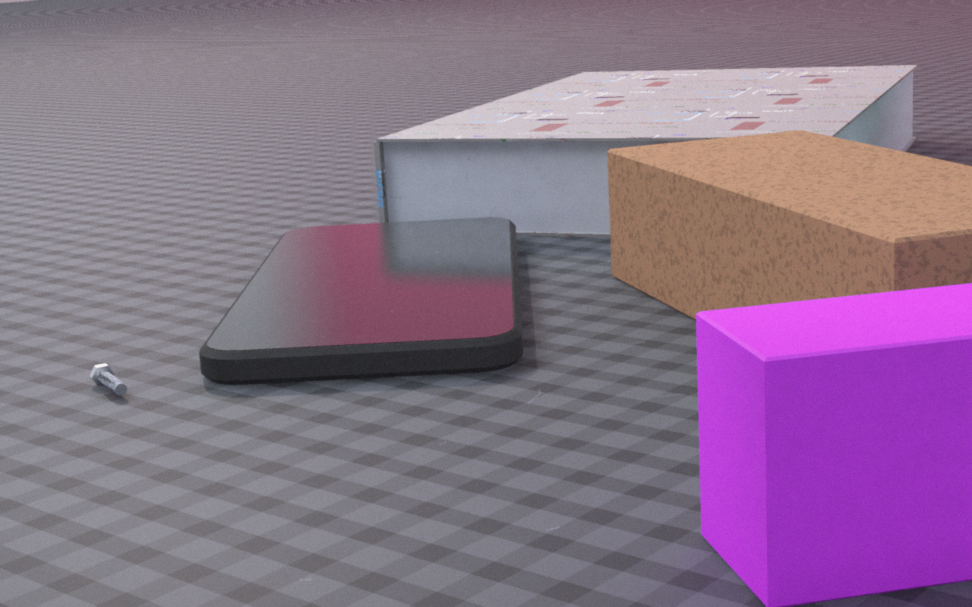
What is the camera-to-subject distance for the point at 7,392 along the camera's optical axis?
0.357 metres

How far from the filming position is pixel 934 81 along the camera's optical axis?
89.8 cm

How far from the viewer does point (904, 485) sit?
22.1cm

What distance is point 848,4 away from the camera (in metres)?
1.741

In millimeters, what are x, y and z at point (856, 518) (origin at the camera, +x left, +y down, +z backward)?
(-54, 31, -221)

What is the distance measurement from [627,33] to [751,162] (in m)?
1.107

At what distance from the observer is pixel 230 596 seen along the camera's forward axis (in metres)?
0.237

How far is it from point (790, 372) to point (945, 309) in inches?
1.38

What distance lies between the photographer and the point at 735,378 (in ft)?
0.739

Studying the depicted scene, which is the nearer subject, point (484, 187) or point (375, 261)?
point (375, 261)

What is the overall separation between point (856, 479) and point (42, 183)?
54.5 centimetres

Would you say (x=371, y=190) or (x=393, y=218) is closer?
(x=393, y=218)

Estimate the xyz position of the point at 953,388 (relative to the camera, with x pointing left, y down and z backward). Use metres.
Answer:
(-0.067, 0.012, -0.219)

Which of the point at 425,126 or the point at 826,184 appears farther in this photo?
the point at 425,126

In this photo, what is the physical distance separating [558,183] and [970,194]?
0.627ft

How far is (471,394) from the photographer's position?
335mm

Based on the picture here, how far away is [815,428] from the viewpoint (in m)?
0.216
